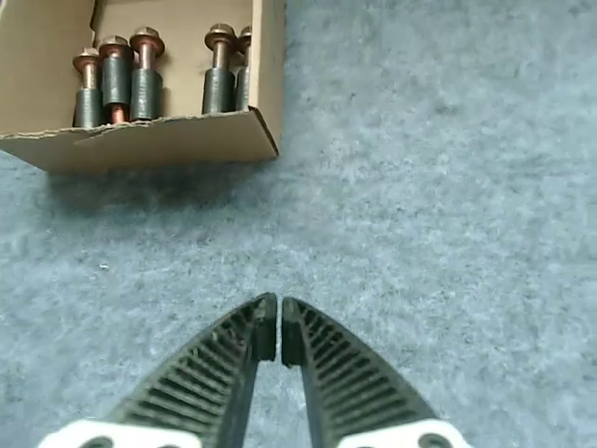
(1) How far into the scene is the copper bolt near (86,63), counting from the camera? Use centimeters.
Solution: around 26.5 centimeters
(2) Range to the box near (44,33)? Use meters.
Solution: around 0.270 meters
